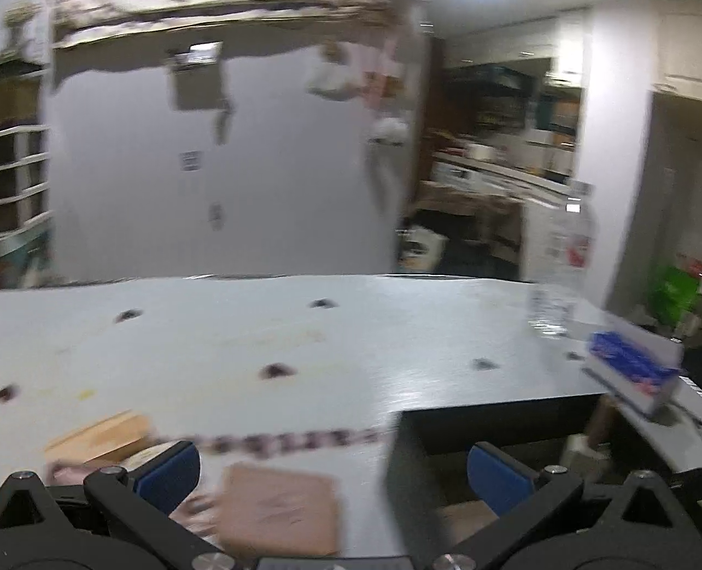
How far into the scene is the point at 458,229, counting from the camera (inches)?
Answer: 50.9 in
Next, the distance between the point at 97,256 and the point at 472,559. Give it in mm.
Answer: 1333 mm
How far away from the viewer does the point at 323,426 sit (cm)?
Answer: 32.5 cm
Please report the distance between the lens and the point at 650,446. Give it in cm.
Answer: 22.9 cm
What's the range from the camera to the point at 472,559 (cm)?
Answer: 5.6 cm
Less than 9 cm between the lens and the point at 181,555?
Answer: Yes
